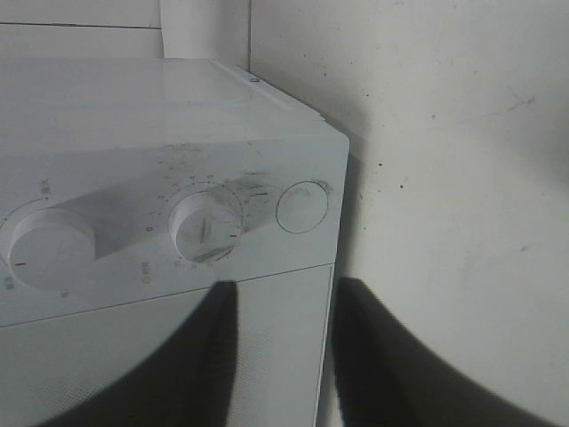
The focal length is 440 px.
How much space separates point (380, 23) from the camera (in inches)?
10.07

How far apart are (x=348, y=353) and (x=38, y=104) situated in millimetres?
264

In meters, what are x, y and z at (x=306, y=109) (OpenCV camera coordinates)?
(0.015, -0.061, 0.312)

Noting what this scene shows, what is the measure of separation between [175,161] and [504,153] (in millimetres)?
155

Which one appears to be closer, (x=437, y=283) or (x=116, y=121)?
(x=437, y=283)

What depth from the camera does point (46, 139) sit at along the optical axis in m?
0.221

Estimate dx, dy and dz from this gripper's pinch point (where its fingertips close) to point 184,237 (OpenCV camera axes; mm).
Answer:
(-52, -9, 112)

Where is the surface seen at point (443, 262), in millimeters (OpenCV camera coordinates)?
(80, 34, 225)

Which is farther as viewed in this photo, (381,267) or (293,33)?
(293,33)

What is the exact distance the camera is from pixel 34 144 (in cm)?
21.2

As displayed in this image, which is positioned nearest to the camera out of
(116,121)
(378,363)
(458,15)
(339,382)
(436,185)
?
(378,363)

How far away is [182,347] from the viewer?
8.2 cm

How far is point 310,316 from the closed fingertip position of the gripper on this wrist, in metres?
0.202

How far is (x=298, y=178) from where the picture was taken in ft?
0.865

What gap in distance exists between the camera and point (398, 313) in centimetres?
26.6

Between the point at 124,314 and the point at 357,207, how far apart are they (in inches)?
6.27

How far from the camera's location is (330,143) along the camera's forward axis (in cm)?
26.3

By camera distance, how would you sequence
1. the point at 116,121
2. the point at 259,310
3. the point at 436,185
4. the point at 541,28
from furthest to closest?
the point at 259,310
the point at 116,121
the point at 436,185
the point at 541,28

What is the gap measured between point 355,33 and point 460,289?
6.58 inches

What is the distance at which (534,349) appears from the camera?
17.9cm

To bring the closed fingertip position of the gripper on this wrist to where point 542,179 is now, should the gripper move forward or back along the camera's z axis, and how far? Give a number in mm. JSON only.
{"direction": "forward", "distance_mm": 48}

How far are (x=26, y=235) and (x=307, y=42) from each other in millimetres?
242

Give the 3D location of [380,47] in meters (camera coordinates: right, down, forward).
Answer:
(0.056, -0.086, 0.259)

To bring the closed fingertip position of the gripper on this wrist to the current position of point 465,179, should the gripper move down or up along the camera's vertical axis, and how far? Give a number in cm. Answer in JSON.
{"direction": "up", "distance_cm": 3.9}

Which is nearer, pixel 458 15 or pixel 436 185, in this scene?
pixel 458 15

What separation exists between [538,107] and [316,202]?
13.6 centimetres

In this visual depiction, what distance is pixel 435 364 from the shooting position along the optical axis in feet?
0.254
